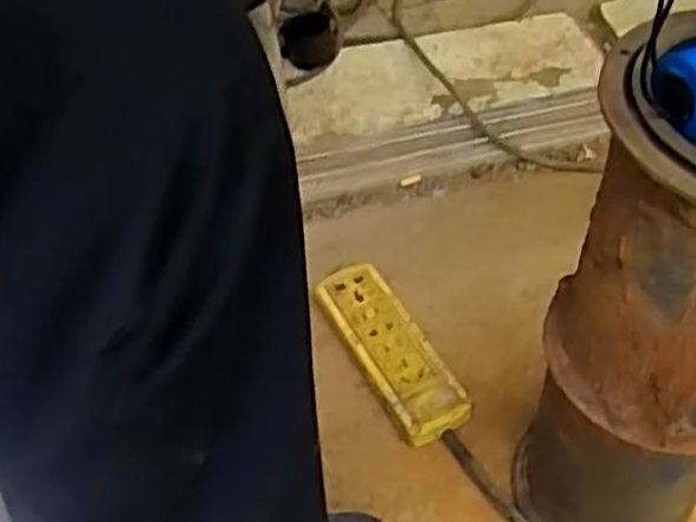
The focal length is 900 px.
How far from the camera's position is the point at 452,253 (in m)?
0.847

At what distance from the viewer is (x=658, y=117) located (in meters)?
0.378

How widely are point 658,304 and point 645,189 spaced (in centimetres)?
7.4

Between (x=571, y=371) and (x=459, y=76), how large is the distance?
0.579m

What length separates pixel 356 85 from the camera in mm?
1024

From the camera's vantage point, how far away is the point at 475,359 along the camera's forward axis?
756 millimetres

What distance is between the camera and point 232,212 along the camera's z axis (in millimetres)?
300

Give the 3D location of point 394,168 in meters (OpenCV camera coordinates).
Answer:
(0.050, -0.098, 0.946)

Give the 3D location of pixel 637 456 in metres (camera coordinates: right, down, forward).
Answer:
(0.176, 0.119, 0.535)

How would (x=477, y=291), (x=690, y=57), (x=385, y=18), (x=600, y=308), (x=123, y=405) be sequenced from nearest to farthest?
(x=123, y=405) → (x=690, y=57) → (x=600, y=308) → (x=477, y=291) → (x=385, y=18)

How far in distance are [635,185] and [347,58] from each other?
690 millimetres

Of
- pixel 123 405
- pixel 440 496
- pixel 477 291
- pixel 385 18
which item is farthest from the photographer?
pixel 385 18

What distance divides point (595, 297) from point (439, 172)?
489 millimetres

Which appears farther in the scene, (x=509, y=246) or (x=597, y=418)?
(x=509, y=246)

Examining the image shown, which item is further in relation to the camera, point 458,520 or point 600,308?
point 458,520

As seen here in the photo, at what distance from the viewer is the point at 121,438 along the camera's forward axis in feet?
1.169

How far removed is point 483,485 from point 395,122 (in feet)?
1.492

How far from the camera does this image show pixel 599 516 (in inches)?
23.45

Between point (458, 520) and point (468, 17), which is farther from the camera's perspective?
point (468, 17)

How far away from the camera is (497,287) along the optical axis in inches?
31.42

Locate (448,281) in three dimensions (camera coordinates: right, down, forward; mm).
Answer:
(92, 18, 818)

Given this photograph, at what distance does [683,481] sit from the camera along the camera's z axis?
543 mm

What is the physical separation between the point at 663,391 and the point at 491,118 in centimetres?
55.0
